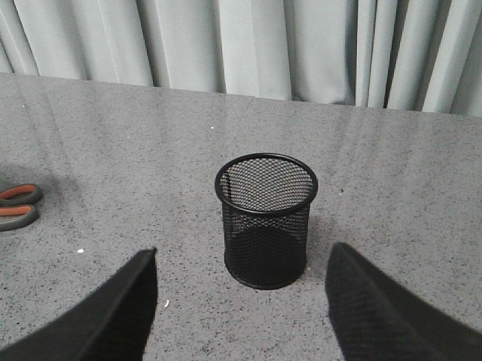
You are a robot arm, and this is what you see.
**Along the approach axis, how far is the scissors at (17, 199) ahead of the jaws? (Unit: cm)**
~31.1 cm.

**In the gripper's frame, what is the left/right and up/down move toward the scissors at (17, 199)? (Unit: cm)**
Left by 26.7 cm and down by 11.6 cm.

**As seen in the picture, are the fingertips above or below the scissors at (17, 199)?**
Below.

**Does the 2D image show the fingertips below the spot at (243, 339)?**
No.

